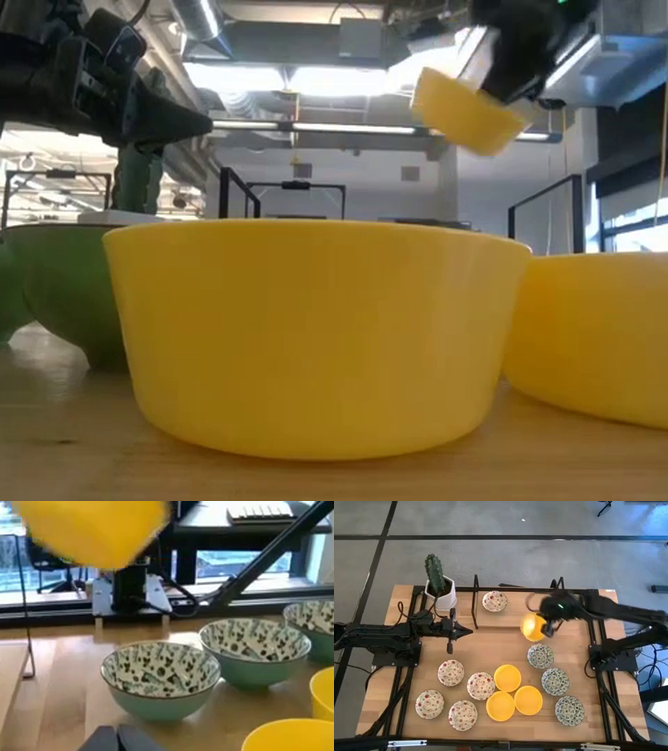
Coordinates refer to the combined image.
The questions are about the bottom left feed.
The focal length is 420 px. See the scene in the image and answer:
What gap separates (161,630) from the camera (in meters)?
0.663

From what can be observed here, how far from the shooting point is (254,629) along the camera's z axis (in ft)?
1.865

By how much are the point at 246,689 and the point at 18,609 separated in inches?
15.87

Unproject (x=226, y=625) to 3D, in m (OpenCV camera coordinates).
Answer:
(0.073, 0.000, 0.566)

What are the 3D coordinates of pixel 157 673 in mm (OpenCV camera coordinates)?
(-11, 54, 488)

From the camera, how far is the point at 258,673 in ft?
1.543

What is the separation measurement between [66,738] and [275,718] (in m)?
0.217

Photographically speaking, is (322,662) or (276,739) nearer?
(276,739)

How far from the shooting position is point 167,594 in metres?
0.735

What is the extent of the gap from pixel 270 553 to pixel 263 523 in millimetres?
416

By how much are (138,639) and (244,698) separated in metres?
0.203

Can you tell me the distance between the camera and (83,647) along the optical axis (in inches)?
23.83

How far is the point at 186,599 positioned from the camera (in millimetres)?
730

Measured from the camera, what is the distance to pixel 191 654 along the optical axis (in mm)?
486

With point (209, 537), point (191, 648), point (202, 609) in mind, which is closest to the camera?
point (191, 648)

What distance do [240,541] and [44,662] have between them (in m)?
0.684

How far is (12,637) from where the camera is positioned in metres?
0.624

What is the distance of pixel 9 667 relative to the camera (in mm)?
446

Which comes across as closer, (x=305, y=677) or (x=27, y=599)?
(x=305, y=677)

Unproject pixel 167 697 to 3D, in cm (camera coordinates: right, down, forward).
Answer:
(-0.1, 6.6, 38.7)

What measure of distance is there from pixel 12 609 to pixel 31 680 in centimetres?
22.6

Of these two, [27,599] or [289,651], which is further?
[27,599]

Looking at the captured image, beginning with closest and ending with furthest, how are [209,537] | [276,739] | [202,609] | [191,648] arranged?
1. [276,739]
2. [191,648]
3. [202,609]
4. [209,537]
